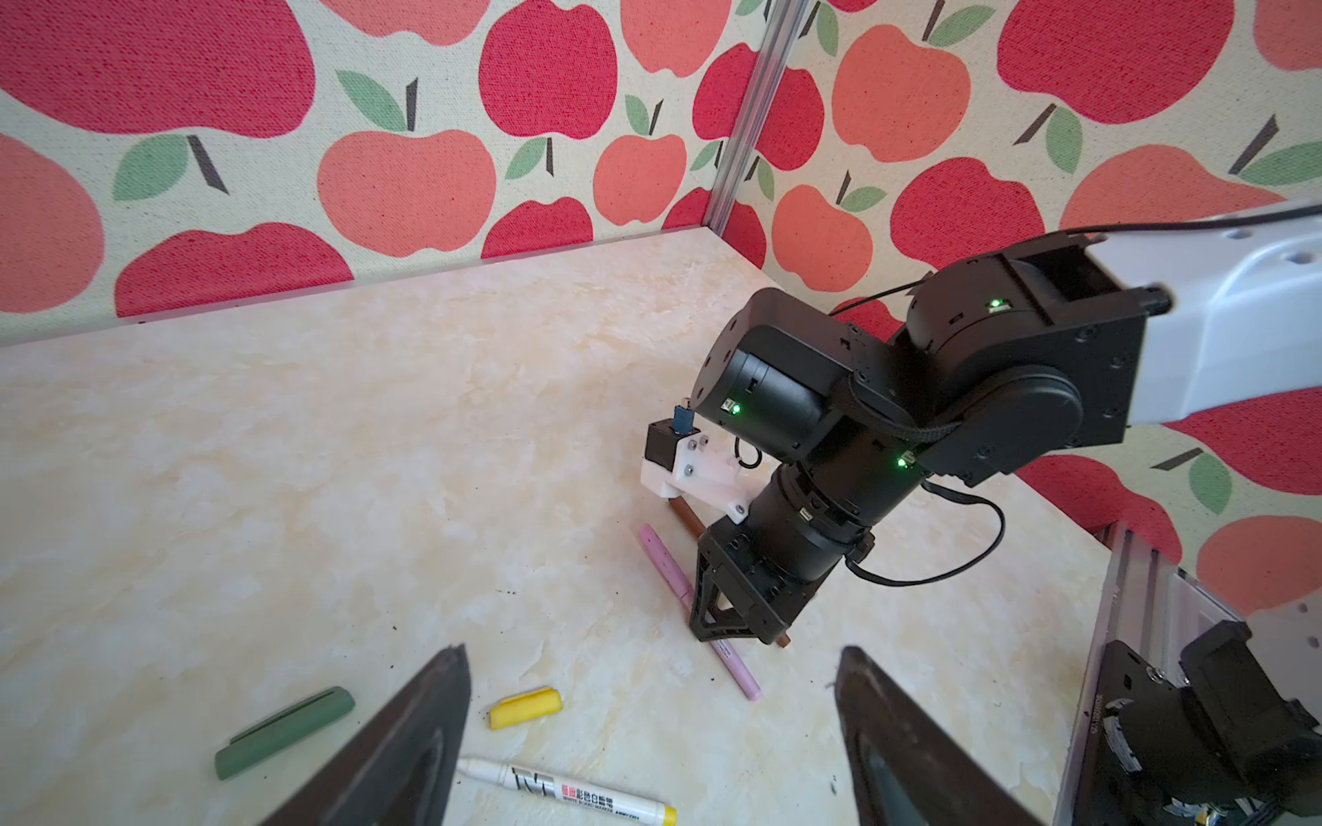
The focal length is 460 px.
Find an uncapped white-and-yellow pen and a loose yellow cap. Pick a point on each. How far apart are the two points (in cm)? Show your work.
Uncapped white-and-yellow pen: pixel (573, 789), depth ≈ 26.1 cm
Loose yellow cap: pixel (525, 707), depth ≈ 27.8 cm
Gap in the image plane ≈ 4.6 cm
Depth gap = 27.8 − 26.1 = 1.7 cm
Total distance = √(gap in the image plane² + depth gap²) = √(4.6² + 1.7²) = 4.9 cm
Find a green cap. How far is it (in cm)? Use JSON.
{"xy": [287, 734], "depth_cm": 24.2}
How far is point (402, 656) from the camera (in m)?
0.287
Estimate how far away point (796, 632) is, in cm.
36.9
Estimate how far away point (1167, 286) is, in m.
0.163
